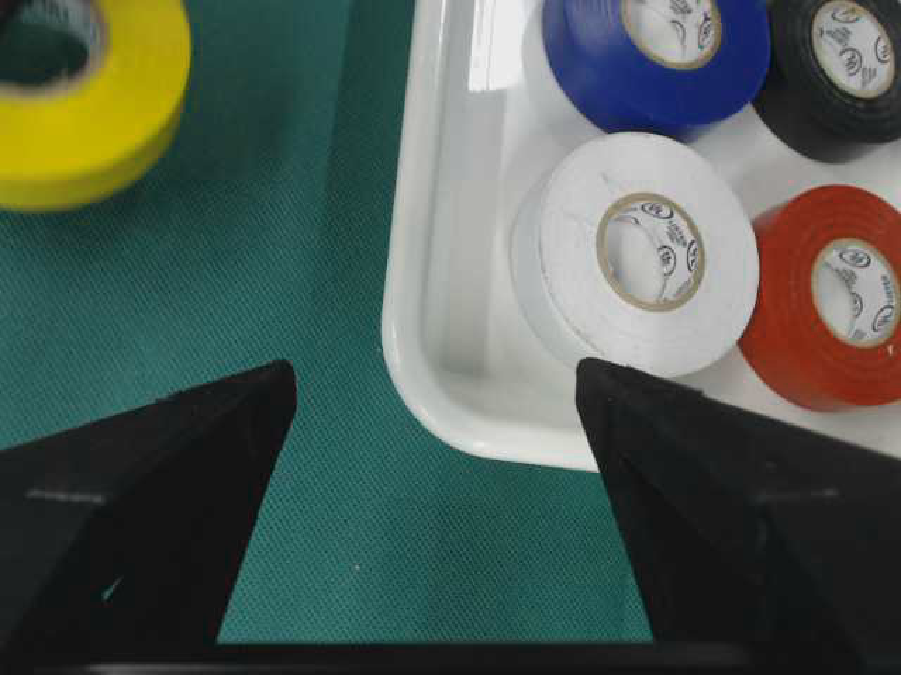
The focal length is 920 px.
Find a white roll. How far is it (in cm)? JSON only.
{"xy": [642, 183], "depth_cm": 27.5}
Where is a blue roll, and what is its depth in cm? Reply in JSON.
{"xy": [627, 87], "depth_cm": 27.9}
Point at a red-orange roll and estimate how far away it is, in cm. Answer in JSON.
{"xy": [842, 228], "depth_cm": 29.7}
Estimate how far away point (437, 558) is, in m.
0.254
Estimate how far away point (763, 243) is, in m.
0.288
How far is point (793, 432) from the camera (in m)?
0.106
